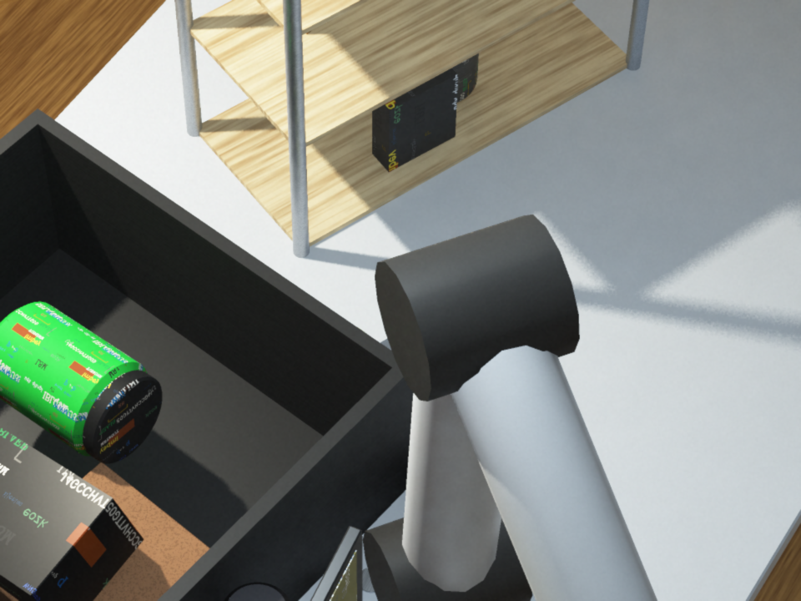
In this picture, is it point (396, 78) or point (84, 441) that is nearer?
point (84, 441)

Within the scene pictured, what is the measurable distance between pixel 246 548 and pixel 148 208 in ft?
1.056

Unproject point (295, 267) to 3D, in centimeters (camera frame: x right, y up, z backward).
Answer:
(-9.1, 2.9, -205.5)

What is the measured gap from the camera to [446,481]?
1.485m

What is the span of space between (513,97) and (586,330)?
10.44 inches

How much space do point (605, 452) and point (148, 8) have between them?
1395 mm

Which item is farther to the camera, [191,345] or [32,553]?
[191,345]

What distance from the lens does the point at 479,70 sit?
2.185m

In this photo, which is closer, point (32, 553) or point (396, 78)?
point (32, 553)

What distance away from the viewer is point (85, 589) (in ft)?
5.745

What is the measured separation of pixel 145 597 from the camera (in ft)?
5.825

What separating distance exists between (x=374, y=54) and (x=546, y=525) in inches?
29.60

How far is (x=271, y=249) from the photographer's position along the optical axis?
206.6 cm

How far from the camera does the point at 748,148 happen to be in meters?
2.140

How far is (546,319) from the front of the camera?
134.2cm

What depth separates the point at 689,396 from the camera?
1979 millimetres

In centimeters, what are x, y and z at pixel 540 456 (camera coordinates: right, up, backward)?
(8.0, -8.9, -134.6)
